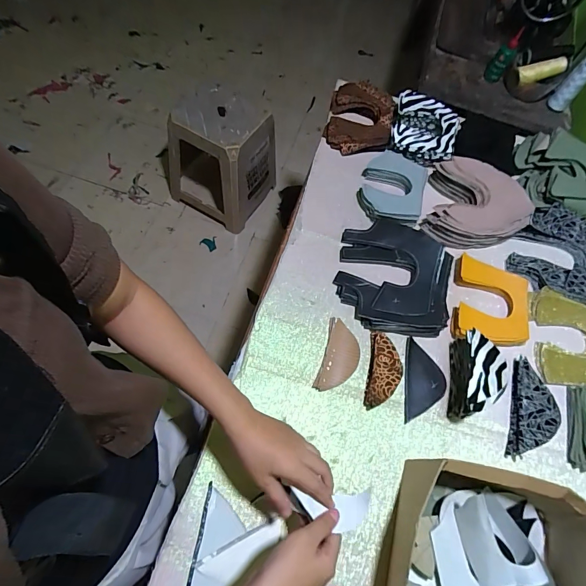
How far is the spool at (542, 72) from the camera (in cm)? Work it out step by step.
Edges: (518, 77), (568, 65)
Actual span ≈ 12.4 cm
Span in the image = √((568 − 518)² + (77 − 65)²) = 51 px
Focal length ≈ 370 px
Distance from the camera = focal length × actual span ÷ span in the image = 370 × 12.4 ÷ 51 = 90.0 cm
